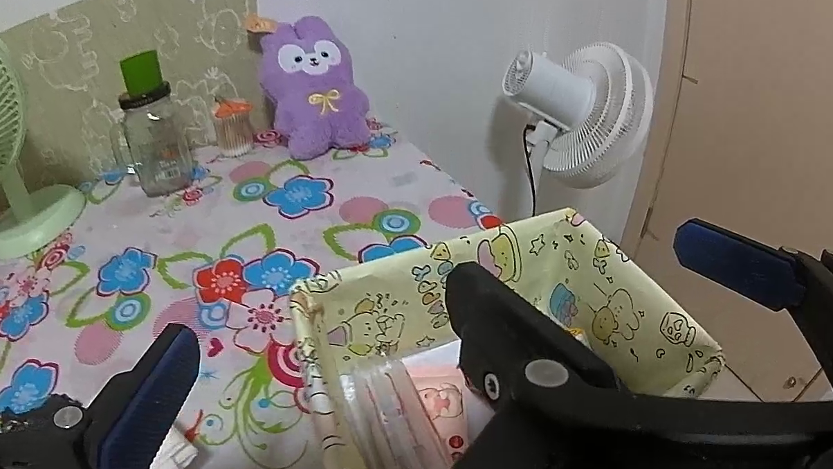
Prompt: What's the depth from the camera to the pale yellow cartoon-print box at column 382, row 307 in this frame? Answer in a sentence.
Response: Judging by eye, the pale yellow cartoon-print box at column 382, row 307 is 249 mm from the camera.

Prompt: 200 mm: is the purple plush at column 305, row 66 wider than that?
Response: no

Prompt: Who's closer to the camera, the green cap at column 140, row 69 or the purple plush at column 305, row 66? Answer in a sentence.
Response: Between the green cap at column 140, row 69 and the purple plush at column 305, row 66, the one closer to the camera is the green cap.

